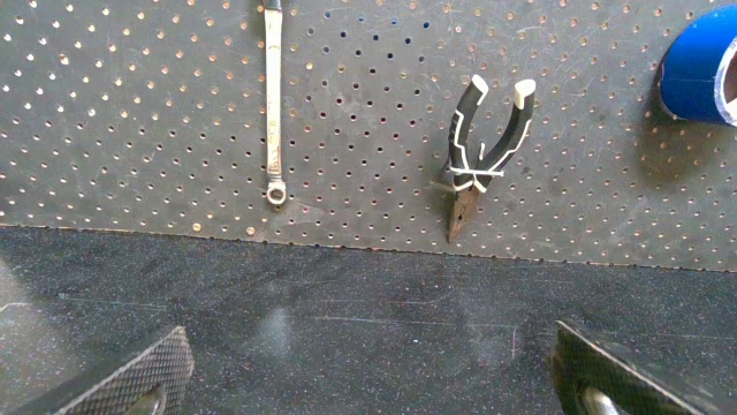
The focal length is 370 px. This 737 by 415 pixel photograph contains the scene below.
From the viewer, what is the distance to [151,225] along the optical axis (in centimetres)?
36.2

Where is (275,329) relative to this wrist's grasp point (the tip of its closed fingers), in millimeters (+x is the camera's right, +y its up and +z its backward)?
(-64, -56, -186)

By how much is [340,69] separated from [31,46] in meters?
0.24

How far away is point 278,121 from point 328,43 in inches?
2.96

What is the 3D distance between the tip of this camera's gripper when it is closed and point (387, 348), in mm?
194

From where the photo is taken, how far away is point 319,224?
36.4 cm

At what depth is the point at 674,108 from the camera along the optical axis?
12.28 inches

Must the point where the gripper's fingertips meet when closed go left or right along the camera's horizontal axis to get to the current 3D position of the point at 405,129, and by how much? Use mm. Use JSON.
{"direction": "right", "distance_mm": 39}

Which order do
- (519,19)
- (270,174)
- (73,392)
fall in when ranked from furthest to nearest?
(270,174)
(519,19)
(73,392)

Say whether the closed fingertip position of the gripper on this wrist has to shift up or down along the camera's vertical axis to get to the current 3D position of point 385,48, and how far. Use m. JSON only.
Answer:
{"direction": "up", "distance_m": 0.163}

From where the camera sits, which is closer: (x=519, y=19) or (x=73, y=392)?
(x=73, y=392)

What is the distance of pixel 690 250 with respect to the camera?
1.268 ft

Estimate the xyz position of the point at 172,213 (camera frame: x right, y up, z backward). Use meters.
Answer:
(-0.181, -0.005, -0.357)

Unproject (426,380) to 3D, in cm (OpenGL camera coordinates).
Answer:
(4.6, -11.9, -25.7)

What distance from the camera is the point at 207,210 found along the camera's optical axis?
35.6 cm

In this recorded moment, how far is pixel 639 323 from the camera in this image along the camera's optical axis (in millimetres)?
322

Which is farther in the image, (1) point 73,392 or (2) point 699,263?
(2) point 699,263

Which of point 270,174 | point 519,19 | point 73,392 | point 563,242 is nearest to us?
point 73,392

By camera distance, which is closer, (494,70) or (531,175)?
(494,70)

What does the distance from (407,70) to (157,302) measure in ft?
0.90

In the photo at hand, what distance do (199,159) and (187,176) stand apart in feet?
0.07

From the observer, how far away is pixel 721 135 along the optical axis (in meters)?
0.33

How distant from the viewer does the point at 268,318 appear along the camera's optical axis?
11.46 inches

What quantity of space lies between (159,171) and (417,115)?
9.33 inches

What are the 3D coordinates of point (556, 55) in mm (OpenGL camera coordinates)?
(160, 124, -301)

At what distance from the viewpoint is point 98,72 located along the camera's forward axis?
11.86 inches

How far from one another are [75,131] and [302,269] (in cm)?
23.1
